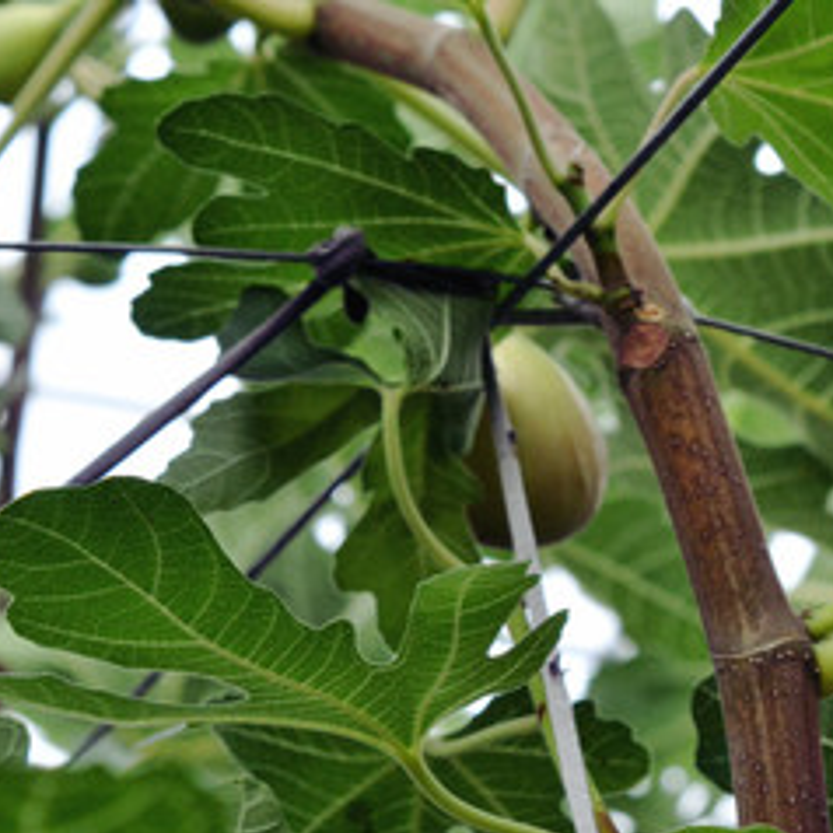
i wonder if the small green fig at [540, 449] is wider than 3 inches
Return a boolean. False
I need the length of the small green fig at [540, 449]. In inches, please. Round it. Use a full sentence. Lengthwise, the small green fig at [540, 449] comes in at around 2 inches.
